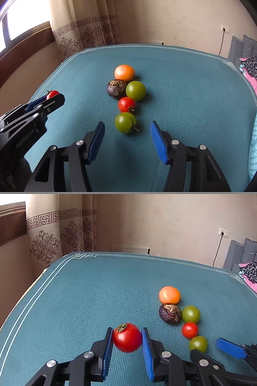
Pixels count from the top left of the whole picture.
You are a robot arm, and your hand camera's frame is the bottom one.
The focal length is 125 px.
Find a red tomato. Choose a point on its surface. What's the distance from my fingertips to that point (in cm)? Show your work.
Where the fingertips would meet: pixel (126, 333), depth ≈ 13.1 cm
Red tomato: pixel (127, 337), depth ≈ 10.7 cm
Forward = object depth - fingertip depth = 10.7 - 13.1 = -2.4 cm
Right of the fingertips ≈ 0.1 cm
Down from the fingertips ≈ -0.2 cm
Straight-line distance = sqrt(forward^2 + right^2 + down^2) = sqrt((-2.4)^2 + 0.1^2 + (-0.2)^2) = 2.4 cm
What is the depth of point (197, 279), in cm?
32.9
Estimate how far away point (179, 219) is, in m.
1.039
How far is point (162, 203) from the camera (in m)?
0.940
